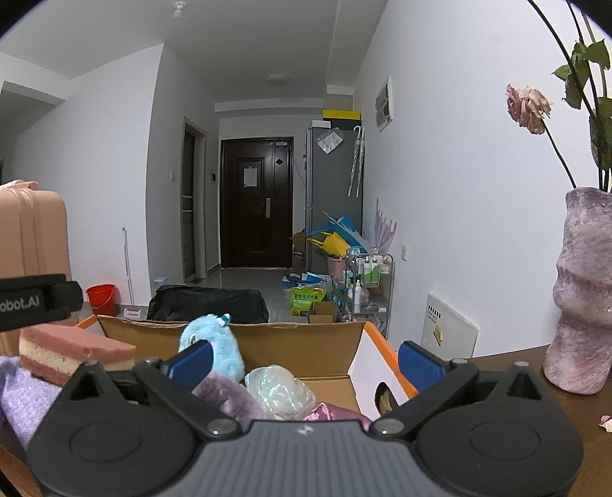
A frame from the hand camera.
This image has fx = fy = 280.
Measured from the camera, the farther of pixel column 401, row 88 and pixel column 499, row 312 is pixel column 401, row 88.
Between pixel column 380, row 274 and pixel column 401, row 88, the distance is 1.18 m.
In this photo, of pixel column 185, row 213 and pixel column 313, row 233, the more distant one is pixel column 185, row 213.
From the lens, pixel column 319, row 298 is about 2.44 m away.
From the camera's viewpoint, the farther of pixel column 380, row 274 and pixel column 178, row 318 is pixel column 380, row 274.
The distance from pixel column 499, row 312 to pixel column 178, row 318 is 1.12 m.
